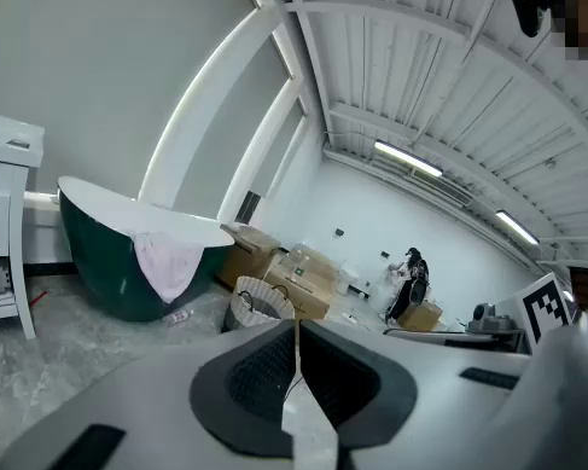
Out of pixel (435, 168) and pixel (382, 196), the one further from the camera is pixel (382, 196).
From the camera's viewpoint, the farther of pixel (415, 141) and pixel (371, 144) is pixel (371, 144).
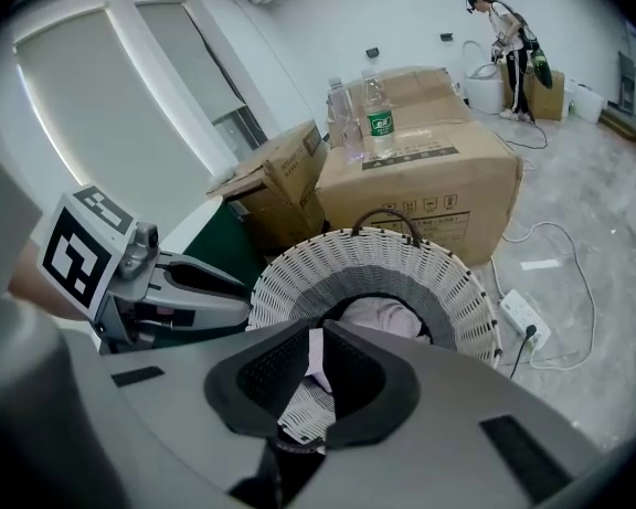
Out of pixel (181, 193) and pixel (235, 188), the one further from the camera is pixel (181, 193).
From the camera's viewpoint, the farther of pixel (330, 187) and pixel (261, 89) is pixel (261, 89).
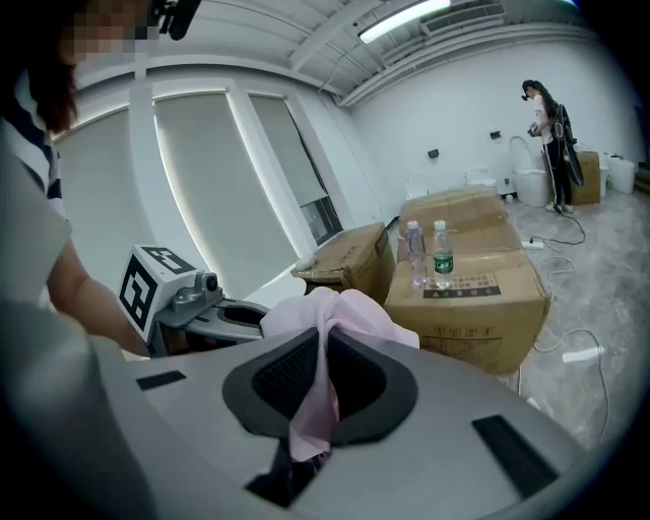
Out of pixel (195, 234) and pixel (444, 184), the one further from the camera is pixel (444, 184).
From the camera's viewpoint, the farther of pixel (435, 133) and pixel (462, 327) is pixel (435, 133).
